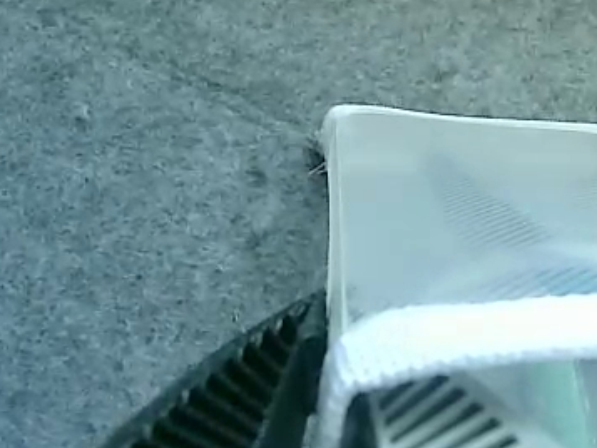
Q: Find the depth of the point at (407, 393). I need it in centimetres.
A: Roughly 10.6 centimetres from the viewpoint.
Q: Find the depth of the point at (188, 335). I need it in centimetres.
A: About 27.6 centimetres from the camera.
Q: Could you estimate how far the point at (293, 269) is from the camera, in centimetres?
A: The depth is 28.2 centimetres.
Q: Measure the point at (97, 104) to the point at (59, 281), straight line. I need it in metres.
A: They're about 0.072 metres apart.
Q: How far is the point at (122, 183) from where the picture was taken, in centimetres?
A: I'd estimate 29.3 centimetres.
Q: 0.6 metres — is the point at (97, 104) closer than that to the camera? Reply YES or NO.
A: YES.
